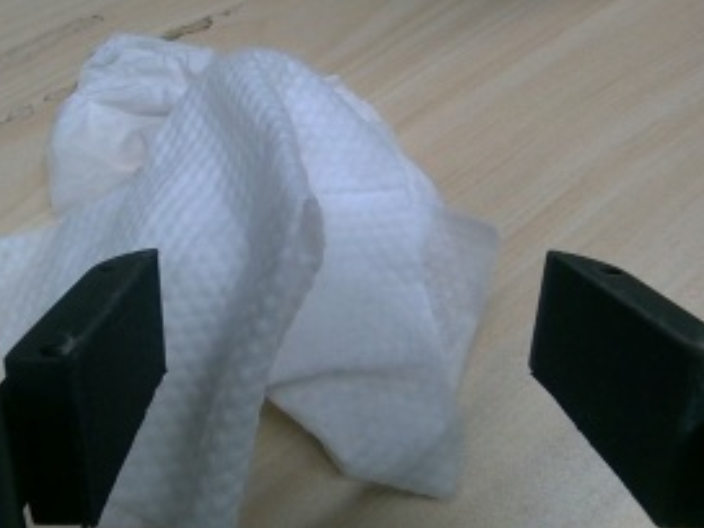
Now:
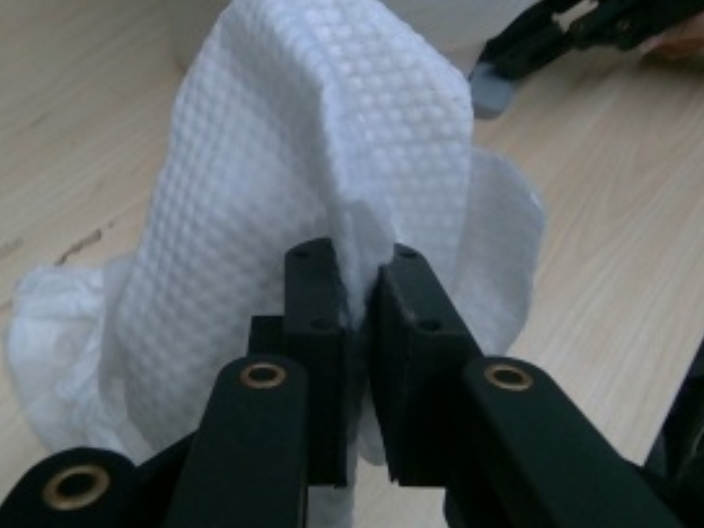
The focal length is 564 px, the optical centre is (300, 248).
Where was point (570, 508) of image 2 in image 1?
on the gripper
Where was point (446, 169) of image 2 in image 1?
moved
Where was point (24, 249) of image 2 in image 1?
[103, 27]
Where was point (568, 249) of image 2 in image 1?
out of view
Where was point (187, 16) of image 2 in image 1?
out of view
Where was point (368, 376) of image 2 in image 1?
moved
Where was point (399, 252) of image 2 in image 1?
moved
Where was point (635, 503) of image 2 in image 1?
on the gripper
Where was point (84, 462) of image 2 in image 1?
on the gripper
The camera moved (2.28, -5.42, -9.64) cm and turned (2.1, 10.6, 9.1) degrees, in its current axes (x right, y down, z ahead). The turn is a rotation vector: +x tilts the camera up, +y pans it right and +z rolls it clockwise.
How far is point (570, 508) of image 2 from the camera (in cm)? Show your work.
Match in image 1: it moves with the camera, so can't triangulate
Depth by eye ~ 5.0 cm
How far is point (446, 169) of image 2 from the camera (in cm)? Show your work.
Match in image 1: it moved, so can't triangulate
Depth by eye ~ 12.7 cm
